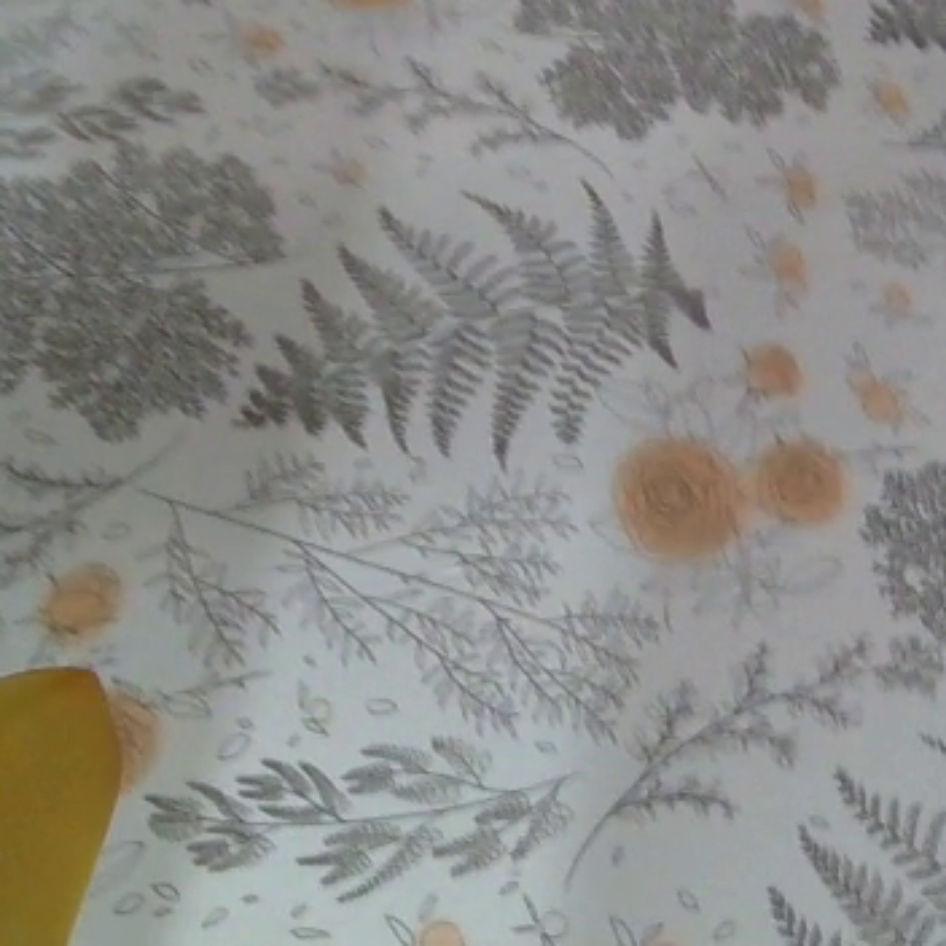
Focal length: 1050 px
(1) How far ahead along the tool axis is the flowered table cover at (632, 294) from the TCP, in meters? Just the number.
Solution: 0.261
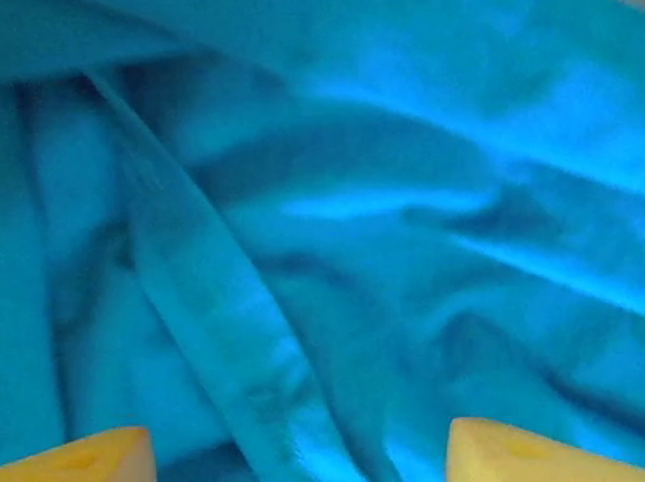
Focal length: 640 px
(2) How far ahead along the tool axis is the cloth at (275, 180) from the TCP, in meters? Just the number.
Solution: 0.086
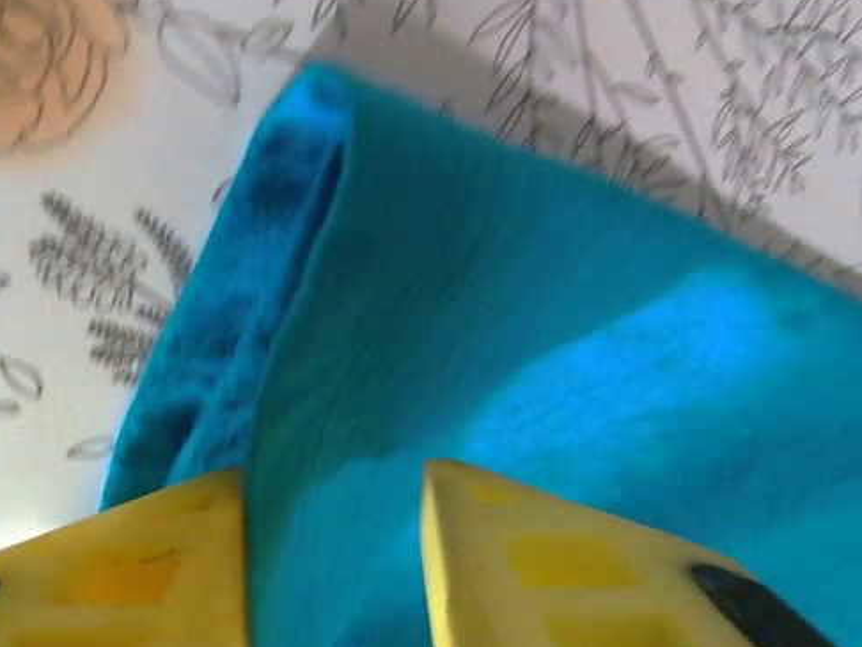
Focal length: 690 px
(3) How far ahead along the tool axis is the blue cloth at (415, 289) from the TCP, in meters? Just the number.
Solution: 0.014
